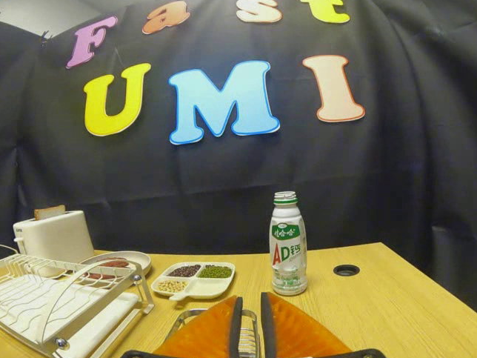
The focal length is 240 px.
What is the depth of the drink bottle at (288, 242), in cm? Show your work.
True size ≈ 5.9 cm
Endpoints: (268, 244), (306, 242)
Size in pixels = √((306 - 268)² + (244 - 242)²) = 38 px
Depth = focal length · true size / size in pixels = 240 · 5.9 / 38 = 37.3 cm
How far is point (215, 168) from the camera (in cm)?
70.1
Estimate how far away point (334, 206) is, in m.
0.694
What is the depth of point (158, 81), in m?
0.683
